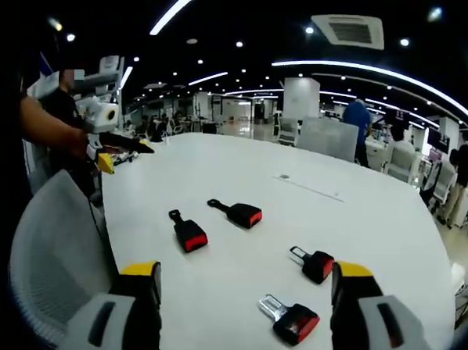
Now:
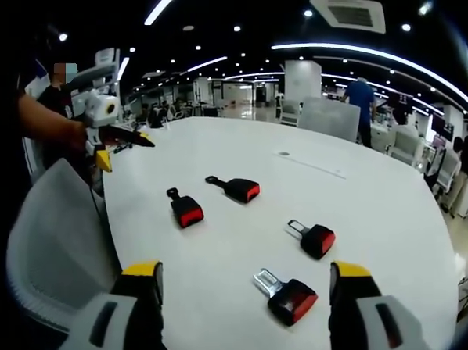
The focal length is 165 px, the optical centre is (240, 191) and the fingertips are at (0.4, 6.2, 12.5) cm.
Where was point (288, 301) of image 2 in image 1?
[294, 324]
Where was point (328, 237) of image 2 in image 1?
[328, 262]
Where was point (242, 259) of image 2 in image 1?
[246, 285]
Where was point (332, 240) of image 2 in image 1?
[332, 265]
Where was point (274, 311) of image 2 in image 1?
[279, 333]
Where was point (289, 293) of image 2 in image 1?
[294, 317]
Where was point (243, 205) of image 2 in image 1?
[245, 230]
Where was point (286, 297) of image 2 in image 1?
[291, 320]
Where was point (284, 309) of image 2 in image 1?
[289, 332]
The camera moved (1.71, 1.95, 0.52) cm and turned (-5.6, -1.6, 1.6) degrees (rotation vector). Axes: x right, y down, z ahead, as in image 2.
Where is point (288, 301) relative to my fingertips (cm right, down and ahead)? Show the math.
Same point in image 1: (294, 324)
Lens distortion: too large to triangulate
Estimated depth ≈ 14.8 cm
Right of the camera ≈ 5.4 cm
Down from the camera ≈ 12.4 cm
From the fingertips = (right, down, depth) − fingertips = (5.4, 12.4, 14.8) − (0.4, 6.2, 12.5) = (5.0, 6.2, 2.3) cm
Would closing now pinch that exact spot? no
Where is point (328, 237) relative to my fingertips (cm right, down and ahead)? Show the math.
Same point in image 1: (328, 262)
Lens distortion: too large to triangulate
Estimated depth ≈ 22.4 cm
Right of the camera ≈ 13.6 cm
Down from the camera ≈ 7.2 cm
From the fingertips = (right, down, depth) − fingertips = (13.6, 7.2, 22.4) − (0.4, 6.2, 12.5) = (13.2, 1.0, 9.9) cm
Would closing now pinch that exact spot? no
